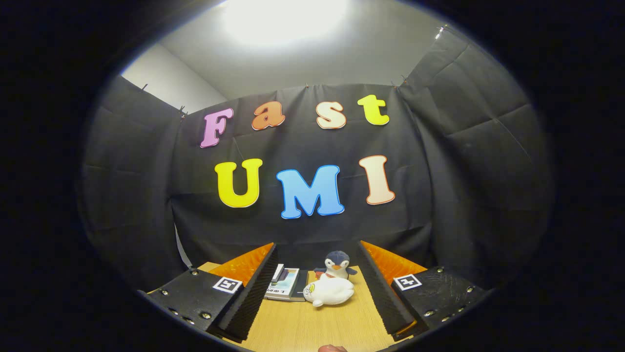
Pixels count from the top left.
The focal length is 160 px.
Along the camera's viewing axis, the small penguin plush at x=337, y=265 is 55.0 cm out.
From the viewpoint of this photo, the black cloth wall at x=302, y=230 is 87.5 cm away.
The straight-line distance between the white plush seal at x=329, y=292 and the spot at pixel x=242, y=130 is 116.8 cm.
